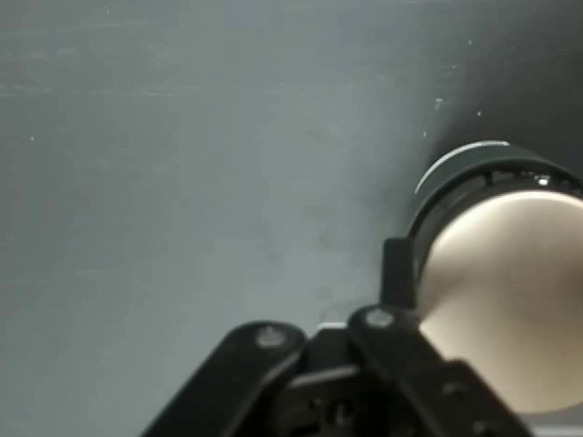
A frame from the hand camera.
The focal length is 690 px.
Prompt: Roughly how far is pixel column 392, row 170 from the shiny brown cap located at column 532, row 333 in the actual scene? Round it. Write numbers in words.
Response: six inches

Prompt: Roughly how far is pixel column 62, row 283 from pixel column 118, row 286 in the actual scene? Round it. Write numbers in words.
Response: one inch

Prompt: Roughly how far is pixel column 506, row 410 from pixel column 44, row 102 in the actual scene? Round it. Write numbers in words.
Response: eleven inches

